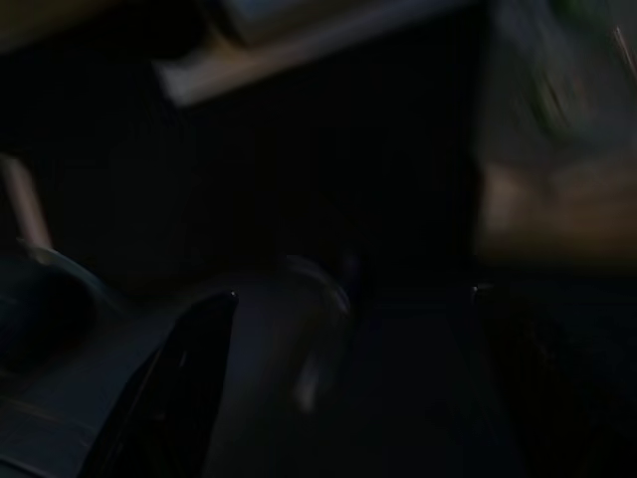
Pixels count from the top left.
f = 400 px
Estimate depth: the point at <580, 52>. (Unit: mm) Return JSON.

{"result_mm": 540}

Camera-to-point at <561, 141> range (mm)? Return JSON.

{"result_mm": 561}

Can you tell me which is farther away, the point at <179, 366> or the point at <519, 118>? Return JSON.

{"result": "point at <519, 118>"}

What distance is the point at <571, 31> from the camera at (mm)? Return JSON.

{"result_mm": 541}

Has the point at <531, 137> got more than 330 millimetres of space between it and the camera? Return JSON.

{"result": true}

What depth does the camera see the point at <528, 95> at (mm)? Return JSON.

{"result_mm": 554}

